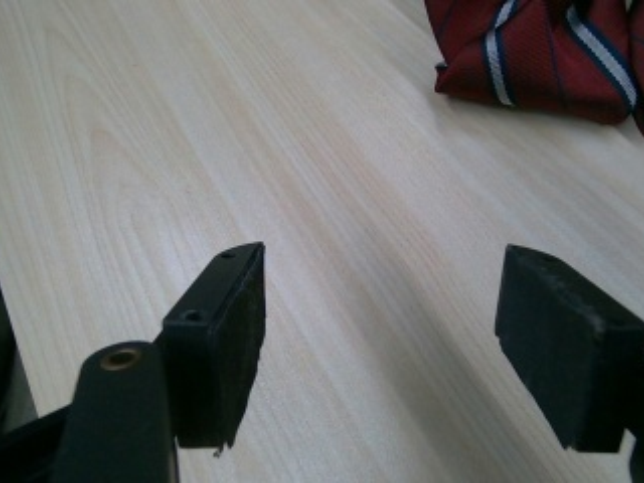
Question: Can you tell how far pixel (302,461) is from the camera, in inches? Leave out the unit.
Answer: 6

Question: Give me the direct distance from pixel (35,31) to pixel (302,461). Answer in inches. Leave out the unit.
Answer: 10

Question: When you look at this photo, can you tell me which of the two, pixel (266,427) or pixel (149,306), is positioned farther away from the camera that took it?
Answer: pixel (149,306)

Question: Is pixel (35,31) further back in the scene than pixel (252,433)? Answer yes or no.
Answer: yes

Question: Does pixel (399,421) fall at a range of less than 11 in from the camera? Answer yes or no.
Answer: yes

